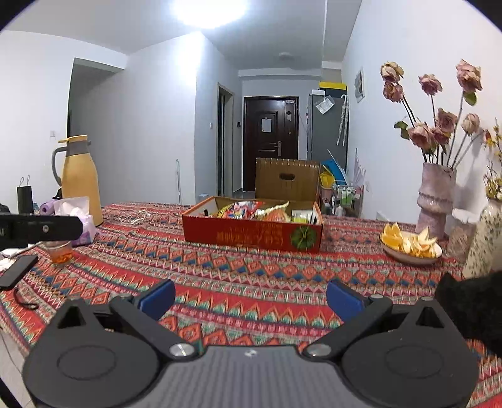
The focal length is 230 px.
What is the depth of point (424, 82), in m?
0.365
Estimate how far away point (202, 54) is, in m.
2.576
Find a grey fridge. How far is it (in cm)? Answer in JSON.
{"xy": [323, 126], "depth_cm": 285.2}
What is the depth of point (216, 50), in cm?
293.9
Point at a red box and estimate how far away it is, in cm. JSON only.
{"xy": [204, 230], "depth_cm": 54.1}
